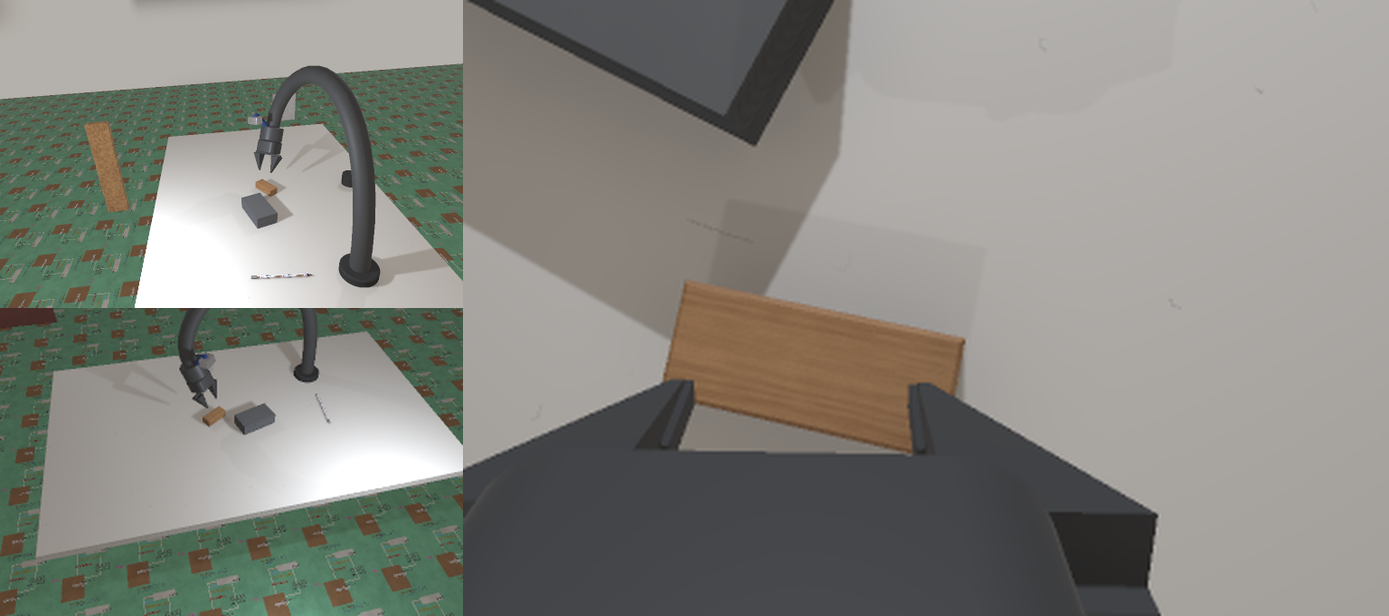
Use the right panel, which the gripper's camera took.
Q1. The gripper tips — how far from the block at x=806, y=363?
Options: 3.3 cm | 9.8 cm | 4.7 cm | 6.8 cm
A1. 4.7 cm

